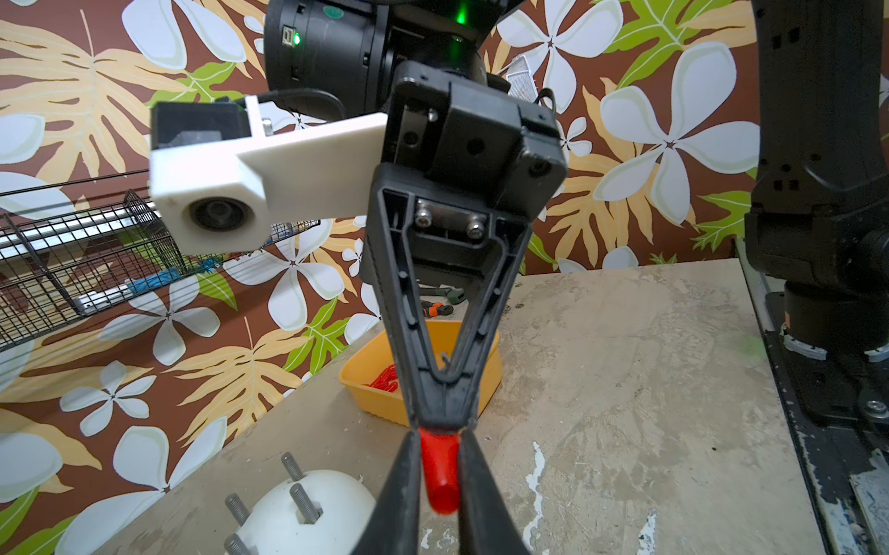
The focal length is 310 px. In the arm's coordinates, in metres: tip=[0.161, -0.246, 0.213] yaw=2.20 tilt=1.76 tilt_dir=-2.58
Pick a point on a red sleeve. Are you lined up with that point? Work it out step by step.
Red sleeve: pixel (440, 474)
Where the gripper would land, going straight down: (441, 448)
Offset right in the picture ≈ 0.001 m
Offset up in the picture ≈ -0.013 m
Picture right, in the arm's axes = (cos(yaw), sin(yaw)) = (cos(2.20), sin(2.20)) = (-0.589, 0.808)
Picture up, in the arm's axes = (-sin(yaw), cos(yaw)) = (-0.808, -0.589)
Move = offset right * picture right + offset up * picture up = 0.001 * (-0.589, 0.808) + (-0.013) * (-0.808, -0.589) = (0.010, 0.008) m
Goal = tip + move = (0.161, -0.246) + (0.010, 0.008) = (0.171, -0.238) m
Length of the move = sqrt(0.010^2 + 0.008^2) = 0.013 m
Lined up (within 0.02 m)? 0.013 < 0.02, so yes
